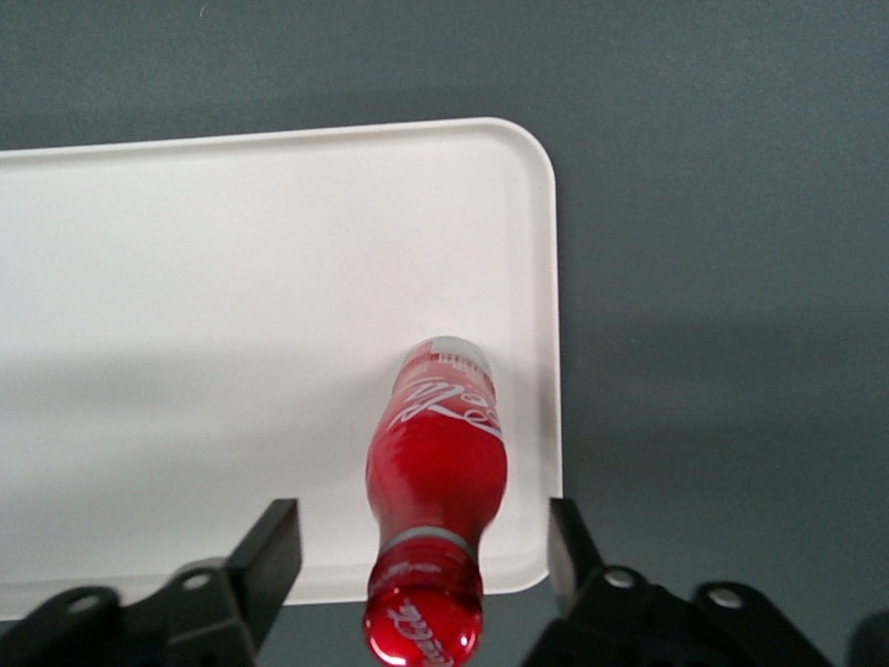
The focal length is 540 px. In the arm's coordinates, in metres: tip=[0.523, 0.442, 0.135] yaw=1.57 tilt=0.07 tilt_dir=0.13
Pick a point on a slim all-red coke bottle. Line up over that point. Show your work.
Slim all-red coke bottle: pixel (432, 473)
Spot straight below the gripper: (417, 517)
Gap right in the picture: about 0.004 m
Gap up in the picture: about 0.009 m
Picture right, in the arm's axes = (cos(yaw), sin(yaw)) = (cos(1.57), sin(1.57)) = (0.001, 1.000)
Picture up, in the arm's axes = (-sin(yaw), cos(yaw)) = (-1.000, 0.001)
Move = gap right * picture right + gap up * picture up = 0.004 * (0.001, 1.000) + 0.009 * (-1.000, 0.001) = (-0.009, 0.004) m
Target = tip + move = (0.523, 0.442) + (-0.009, 0.004) = (0.514, 0.446) m
Length of the move = sqrt((-0.009)^2 + 0.004^2) = 0.010 m
Lined up before moving (within 0.02 m)? 0.010 < 0.02, so yes
